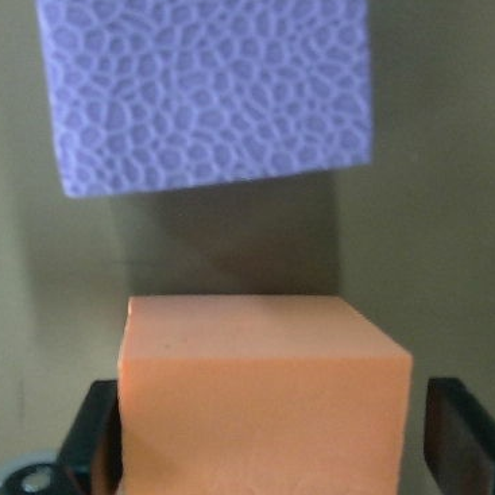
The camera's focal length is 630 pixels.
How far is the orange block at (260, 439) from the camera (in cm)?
13.4
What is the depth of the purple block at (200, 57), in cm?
11.4
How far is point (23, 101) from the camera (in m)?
0.175
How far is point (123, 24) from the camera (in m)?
0.112
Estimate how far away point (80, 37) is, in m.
0.111
